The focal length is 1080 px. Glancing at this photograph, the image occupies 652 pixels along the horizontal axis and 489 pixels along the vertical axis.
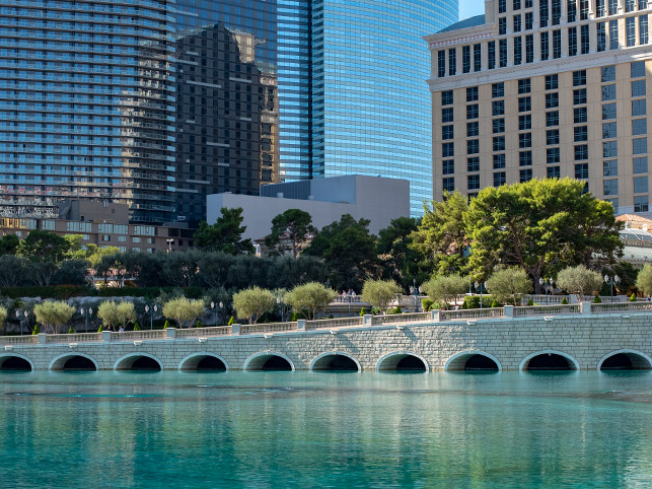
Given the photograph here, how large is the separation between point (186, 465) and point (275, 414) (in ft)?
55.4

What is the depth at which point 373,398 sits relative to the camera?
6387 cm

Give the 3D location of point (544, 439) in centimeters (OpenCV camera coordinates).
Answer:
(884, 792, 4408)

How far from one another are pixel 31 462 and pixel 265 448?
352 inches

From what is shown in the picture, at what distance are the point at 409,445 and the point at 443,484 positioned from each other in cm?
880

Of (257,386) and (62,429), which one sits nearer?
(62,429)

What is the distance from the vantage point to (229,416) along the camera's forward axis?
55103 millimetres

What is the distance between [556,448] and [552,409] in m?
14.3

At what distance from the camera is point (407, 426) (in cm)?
4921

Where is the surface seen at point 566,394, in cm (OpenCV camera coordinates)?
(1415, 881, 6397)

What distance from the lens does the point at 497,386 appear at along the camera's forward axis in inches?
2802

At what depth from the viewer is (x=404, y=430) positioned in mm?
47678

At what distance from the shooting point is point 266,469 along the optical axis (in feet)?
124

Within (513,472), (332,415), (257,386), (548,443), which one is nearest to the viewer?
(513,472)

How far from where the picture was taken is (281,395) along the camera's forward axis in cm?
6734

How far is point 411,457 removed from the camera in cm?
3986

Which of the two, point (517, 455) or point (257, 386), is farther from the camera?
point (257, 386)

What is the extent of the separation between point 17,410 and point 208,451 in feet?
70.7

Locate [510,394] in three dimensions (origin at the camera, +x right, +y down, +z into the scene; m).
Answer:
(11.02, 8.94, 64.86)

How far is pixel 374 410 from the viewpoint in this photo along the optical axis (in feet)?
186

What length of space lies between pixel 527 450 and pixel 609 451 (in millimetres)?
3010

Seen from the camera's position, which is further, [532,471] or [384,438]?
[384,438]

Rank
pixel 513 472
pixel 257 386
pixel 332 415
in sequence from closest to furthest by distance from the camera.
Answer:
pixel 513 472
pixel 332 415
pixel 257 386
